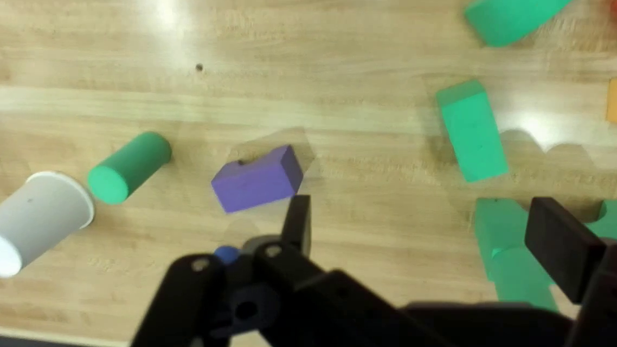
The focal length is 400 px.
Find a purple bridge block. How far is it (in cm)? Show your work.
Position in the image: (254, 184)
Edges: (215, 193), (299, 167)
Span in the image = √((299 - 215)² + (193 - 167)²) = 88 px
Physical span ≈ 8.3 cm
Distance from the camera = focal length · physical span / span in the image = 400 · 8.3 / 88 = 37.7 cm
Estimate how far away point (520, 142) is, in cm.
36.0
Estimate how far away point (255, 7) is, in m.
0.331
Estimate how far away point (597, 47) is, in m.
0.316
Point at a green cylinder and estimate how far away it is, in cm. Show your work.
Position in the image: (121, 173)
Edges: (94, 195), (166, 140)
Span in the image = √((166 - 94)² + (195 - 140)²) = 91 px
Physical span ≈ 8.2 cm
Distance from the camera = focal length · physical span / span in the image = 400 · 8.2 / 91 = 36.0 cm
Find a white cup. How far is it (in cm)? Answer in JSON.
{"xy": [46, 209], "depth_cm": 40.5}
